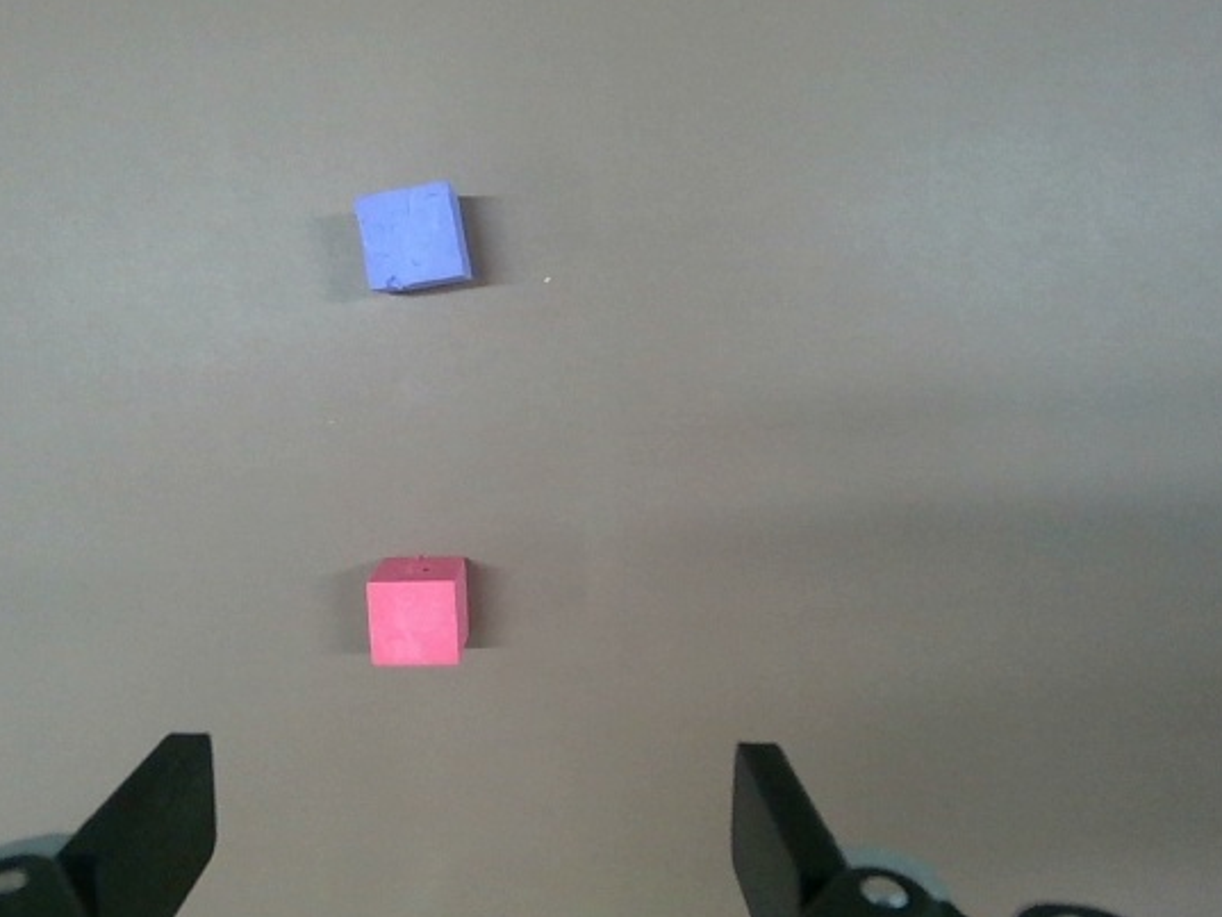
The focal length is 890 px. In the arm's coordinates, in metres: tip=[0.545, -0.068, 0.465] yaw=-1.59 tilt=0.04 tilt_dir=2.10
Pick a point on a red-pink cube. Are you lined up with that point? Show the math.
Red-pink cube: at (415, 595)
Where the gripper would land: (539, 473)
Offset right in the image ~ -0.084 m
Offset up in the image ~ -0.075 m
Image right, in the arm's axes = (cos(yaw), sin(yaw)) = (cos(-1.59), sin(-1.59)) = (-0.019, -1.000)
Image up, in the arm's axes = (-sin(yaw), cos(yaw)) = (1.000, -0.019)
Move = offset right * image right + offset up * image up = -0.084 * (-0.019, -1.000) + (-0.075) * (1.000, -0.019) = (-0.073, 0.085) m
New position = tip + move = (0.545, -0.068) + (-0.073, 0.085) = (0.472, 0.017) m
Distance to move = sqrt((-0.073)**2 + 0.085**2) = 0.112 m
Lined up (within 0.02 m)? 0.112 >= 0.02, so no
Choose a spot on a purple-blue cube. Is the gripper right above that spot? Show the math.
Purple-blue cube: at (415, 249)
Where the gripper would land: (539, 473)
Offset right in the image ~ -0.074 m
Offset up in the image ~ 0.152 m
Image right, in the arm's axes = (cos(yaw), sin(yaw)) = (cos(-1.59), sin(-1.59)) = (-0.019, -1.000)
Image up, in the arm's axes = (-sin(yaw), cos(yaw)) = (1.000, -0.019)
Move = offset right * image right + offset up * image up = -0.074 * (-0.019, -1.000) + 0.152 * (1.000, -0.019) = (0.153, 0.071) m
New position = tip + move = (0.545, -0.068) + (0.153, 0.071) = (0.698, 0.003) m
Distance to move = sqrt(0.153**2 + 0.071**2) = 0.169 m
Lined up (within 0.02 m)? 0.169 >= 0.02, so no
